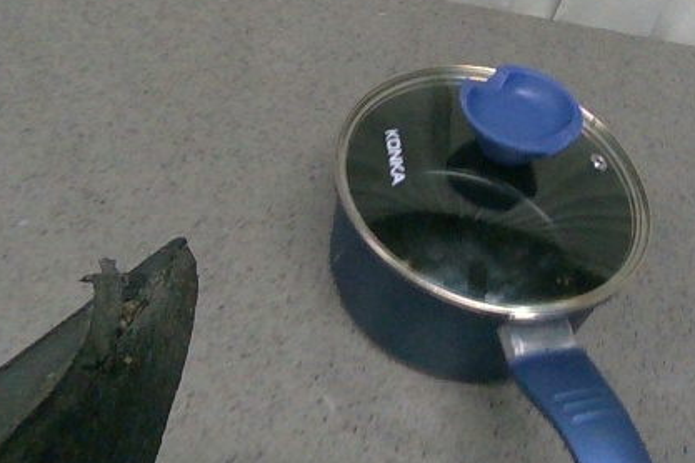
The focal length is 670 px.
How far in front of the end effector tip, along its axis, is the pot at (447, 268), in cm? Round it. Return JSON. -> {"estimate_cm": 15}
